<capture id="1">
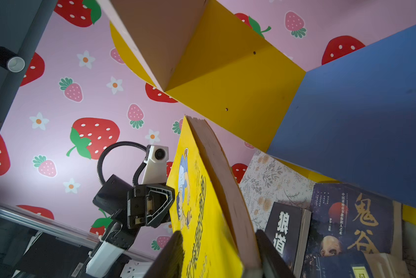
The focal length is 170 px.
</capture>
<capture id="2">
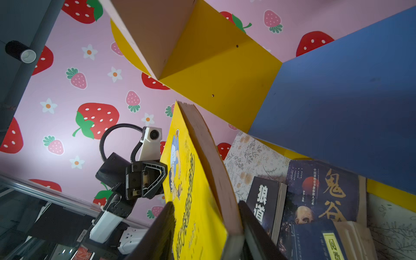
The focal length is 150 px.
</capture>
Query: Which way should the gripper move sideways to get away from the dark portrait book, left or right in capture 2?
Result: Left
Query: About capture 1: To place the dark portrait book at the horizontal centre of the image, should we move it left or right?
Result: Left
